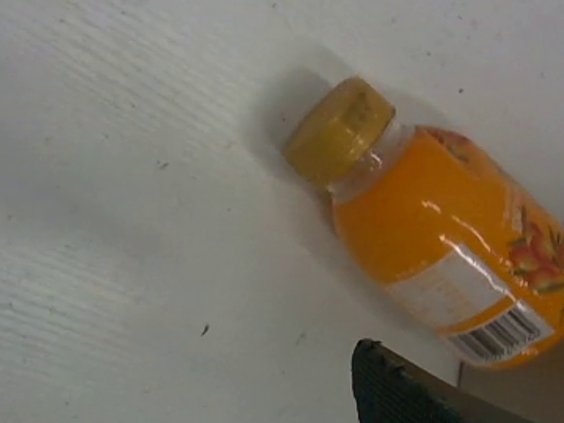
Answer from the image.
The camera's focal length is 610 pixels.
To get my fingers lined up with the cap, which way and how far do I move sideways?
Right by 63 mm
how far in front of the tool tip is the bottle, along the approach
About 72 mm
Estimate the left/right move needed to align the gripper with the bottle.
Right by 94 mm
